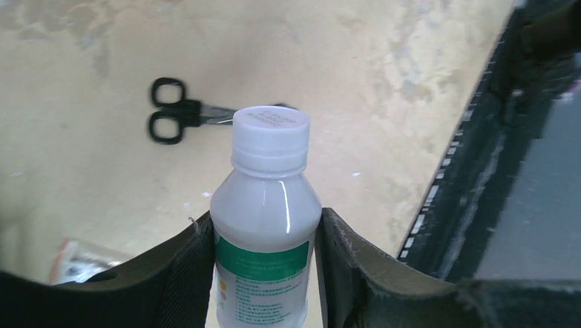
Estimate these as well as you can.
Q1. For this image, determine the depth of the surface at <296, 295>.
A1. I'd estimate 5.1 inches.

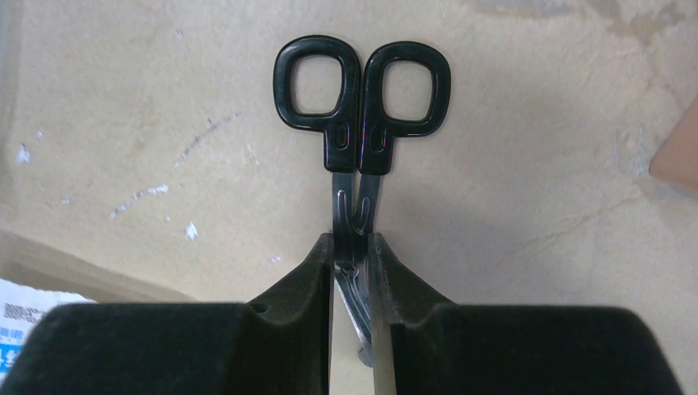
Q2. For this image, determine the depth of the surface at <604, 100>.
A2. I'd estimate 5.1 inches.

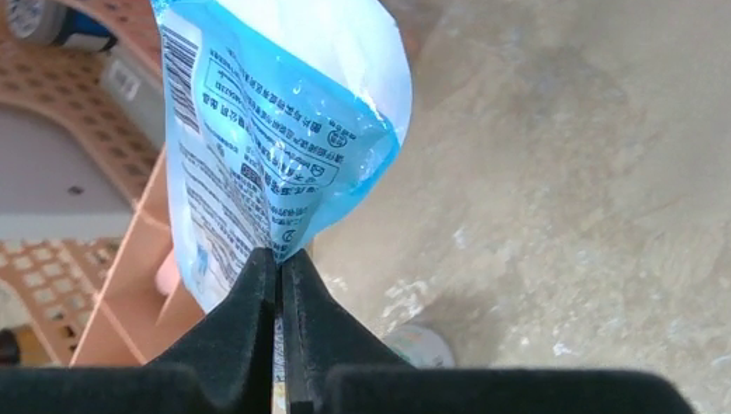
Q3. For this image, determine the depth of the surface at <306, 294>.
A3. I'd estimate 4.3 inches.

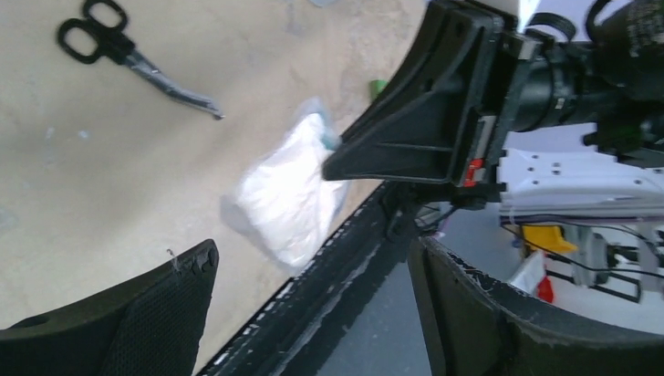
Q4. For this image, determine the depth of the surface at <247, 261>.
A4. I'd estimate 16.3 inches.

